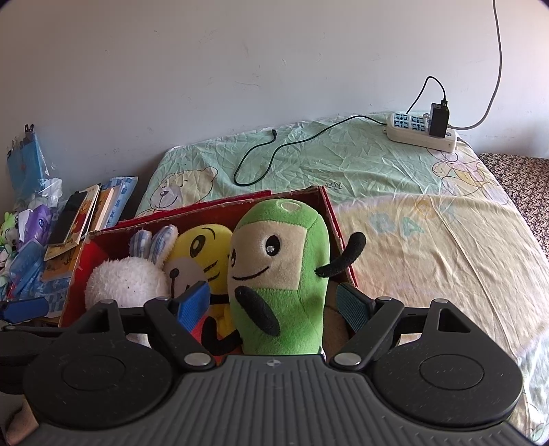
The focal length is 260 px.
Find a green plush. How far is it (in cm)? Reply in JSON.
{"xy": [285, 261], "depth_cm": 15.3}
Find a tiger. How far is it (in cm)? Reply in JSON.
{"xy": [202, 247], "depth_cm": 20.9}
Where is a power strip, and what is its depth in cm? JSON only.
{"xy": [419, 132], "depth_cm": 45.7}
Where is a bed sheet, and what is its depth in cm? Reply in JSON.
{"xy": [377, 178], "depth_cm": 42.1}
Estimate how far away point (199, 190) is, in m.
0.479
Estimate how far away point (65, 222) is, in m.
0.452
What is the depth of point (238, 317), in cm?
15.1
